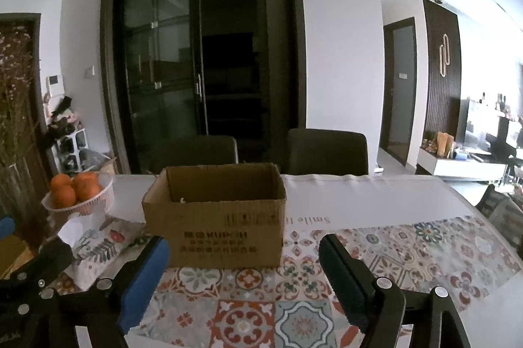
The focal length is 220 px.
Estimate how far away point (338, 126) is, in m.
1.45
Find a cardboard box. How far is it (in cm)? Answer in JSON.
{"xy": [220, 216], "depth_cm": 33.5}
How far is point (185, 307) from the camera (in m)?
0.31
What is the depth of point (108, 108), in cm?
152.6
